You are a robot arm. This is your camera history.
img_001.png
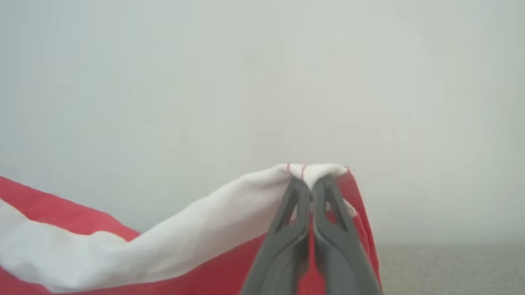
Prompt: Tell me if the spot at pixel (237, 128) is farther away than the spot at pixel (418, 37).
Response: yes

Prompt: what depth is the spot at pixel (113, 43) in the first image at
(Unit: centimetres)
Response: approx. 70.6cm

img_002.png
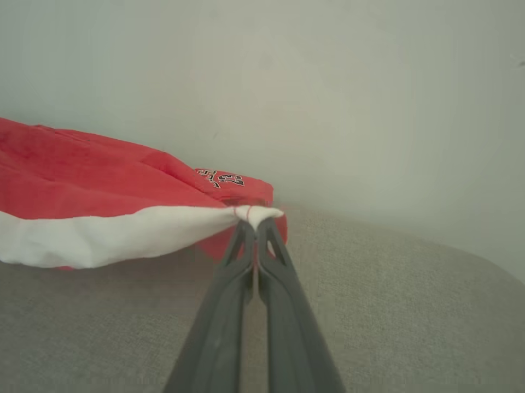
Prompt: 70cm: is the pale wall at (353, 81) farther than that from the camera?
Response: no

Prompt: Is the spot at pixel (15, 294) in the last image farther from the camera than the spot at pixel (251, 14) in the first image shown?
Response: no

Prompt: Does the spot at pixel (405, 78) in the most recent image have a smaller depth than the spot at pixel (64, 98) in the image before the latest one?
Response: yes

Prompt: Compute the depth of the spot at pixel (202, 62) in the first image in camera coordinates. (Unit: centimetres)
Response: approx. 63.8cm

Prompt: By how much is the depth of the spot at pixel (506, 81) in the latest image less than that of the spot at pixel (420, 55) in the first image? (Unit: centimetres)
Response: 14.4cm

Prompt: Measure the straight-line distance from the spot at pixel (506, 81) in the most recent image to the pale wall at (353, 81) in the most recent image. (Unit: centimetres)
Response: approx. 19.5cm

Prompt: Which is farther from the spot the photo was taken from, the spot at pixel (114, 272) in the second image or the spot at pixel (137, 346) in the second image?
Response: the spot at pixel (114, 272) in the second image

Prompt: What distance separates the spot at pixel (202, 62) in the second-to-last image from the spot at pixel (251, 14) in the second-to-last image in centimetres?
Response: approx. 13.1cm

